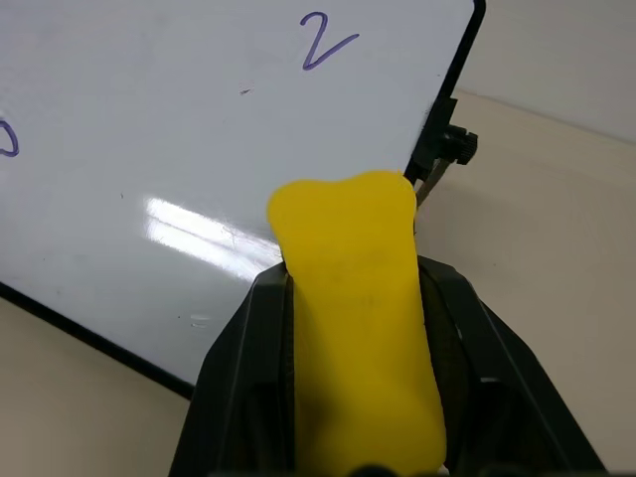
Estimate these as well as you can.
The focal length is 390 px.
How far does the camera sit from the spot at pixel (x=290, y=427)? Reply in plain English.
It's roughly 0.064 m from the lens.
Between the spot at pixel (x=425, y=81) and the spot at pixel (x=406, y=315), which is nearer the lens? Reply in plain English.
The spot at pixel (x=406, y=315), by the look of it.
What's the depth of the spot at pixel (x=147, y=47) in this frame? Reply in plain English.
0.163 m, roughly.
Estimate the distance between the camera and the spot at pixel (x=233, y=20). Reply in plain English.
That's 0.166 m.
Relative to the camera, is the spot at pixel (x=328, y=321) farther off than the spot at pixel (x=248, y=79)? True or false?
False
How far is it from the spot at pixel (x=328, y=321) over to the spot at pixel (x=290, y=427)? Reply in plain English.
Best guess: 0.026 m.
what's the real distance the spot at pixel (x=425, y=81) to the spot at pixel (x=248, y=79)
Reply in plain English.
Approximately 0.071 m.
